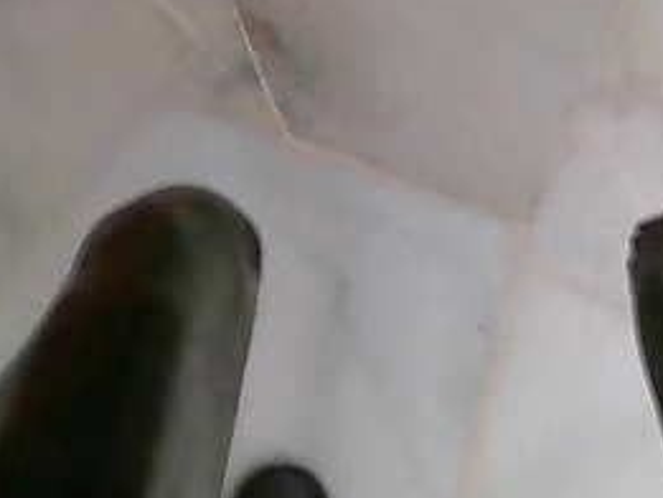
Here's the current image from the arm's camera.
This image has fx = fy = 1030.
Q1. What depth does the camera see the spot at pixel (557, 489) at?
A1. Around 63.8 cm.

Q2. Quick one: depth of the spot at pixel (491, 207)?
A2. Around 65.5 cm.

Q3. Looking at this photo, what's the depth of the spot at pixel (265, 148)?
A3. Around 66.9 cm.

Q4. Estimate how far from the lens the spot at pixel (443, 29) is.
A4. Around 66.7 cm.

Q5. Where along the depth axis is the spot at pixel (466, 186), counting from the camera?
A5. Around 65.8 cm.

